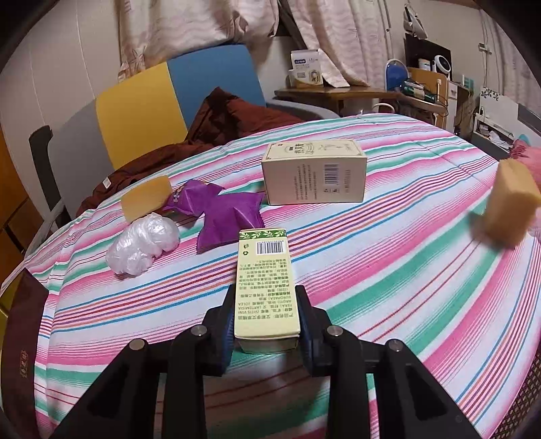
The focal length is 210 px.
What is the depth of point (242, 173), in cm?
27.5
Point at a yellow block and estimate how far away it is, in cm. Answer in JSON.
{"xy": [147, 198], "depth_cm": 20.7}
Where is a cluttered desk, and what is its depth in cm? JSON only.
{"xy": [355, 93], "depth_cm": 69.5}
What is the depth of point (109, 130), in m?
0.629
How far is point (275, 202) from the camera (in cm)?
20.6
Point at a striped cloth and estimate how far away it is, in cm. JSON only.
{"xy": [406, 270], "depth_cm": 12.3}
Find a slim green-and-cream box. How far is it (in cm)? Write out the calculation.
Location: (264, 280)
Endpoints: (236, 284), (295, 284)
Apparent size = 295 - 236 = 59 px
Actual size ≈ 3.0 cm
Distance from the camera = focal length * actual size / apparent size = 210 * 3.0 / 59 = 10.7 cm
